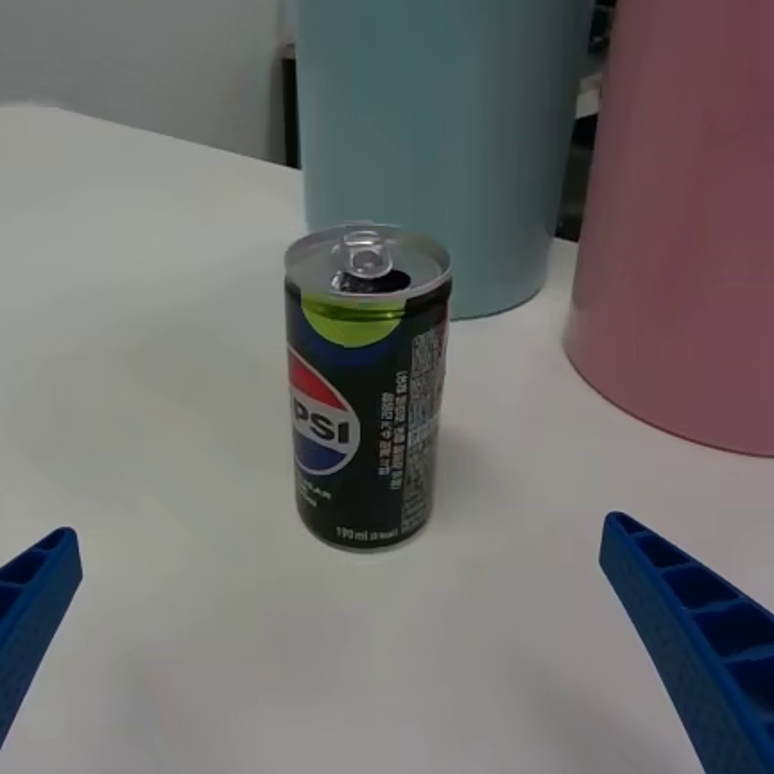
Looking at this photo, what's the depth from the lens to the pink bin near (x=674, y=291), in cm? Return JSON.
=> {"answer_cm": 27.8}
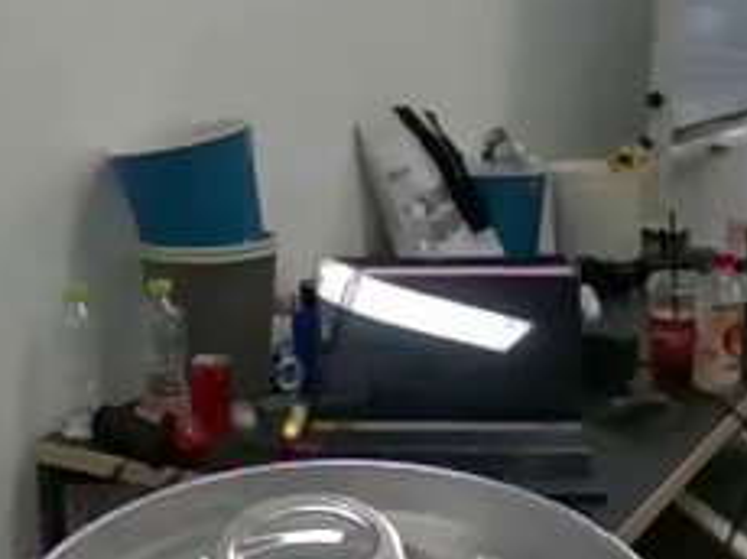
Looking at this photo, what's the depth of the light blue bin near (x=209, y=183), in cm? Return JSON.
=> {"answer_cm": 173.1}
